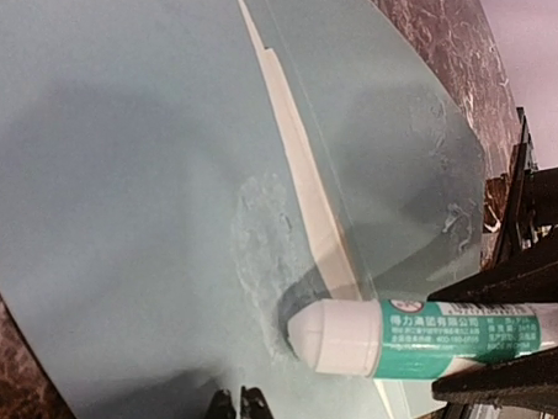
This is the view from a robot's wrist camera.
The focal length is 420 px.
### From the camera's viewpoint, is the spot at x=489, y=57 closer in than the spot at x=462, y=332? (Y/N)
N.

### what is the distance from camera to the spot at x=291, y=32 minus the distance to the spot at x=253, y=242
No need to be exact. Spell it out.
Two centimetres.

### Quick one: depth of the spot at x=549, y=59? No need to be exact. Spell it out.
Fifty centimetres.

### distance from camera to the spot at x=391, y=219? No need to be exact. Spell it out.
Sixteen centimetres.

